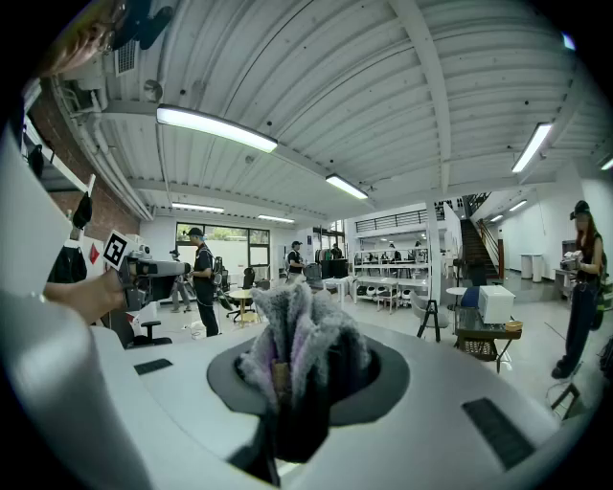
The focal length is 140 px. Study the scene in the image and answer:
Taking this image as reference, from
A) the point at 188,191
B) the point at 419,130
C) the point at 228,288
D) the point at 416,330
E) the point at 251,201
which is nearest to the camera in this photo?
the point at 419,130

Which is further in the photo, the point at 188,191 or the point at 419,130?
the point at 188,191

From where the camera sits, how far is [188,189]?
2.457 meters

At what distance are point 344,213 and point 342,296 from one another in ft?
9.864

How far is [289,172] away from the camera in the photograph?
258.8cm

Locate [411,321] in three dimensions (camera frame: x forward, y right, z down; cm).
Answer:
(231.0, 197.8, 142.1)

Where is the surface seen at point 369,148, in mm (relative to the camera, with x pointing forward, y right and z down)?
(1928, 936, -1574)

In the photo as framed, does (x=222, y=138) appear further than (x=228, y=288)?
No

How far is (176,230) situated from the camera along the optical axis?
3741mm

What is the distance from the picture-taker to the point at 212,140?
1.499 m

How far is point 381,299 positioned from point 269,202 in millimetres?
3890

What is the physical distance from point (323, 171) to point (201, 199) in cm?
321.4

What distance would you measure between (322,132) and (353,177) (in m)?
1.408

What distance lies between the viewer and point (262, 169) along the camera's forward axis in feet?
7.931

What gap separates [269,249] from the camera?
20.133ft

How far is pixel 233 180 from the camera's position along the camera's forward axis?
264.0 cm

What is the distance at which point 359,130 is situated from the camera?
1.575 m
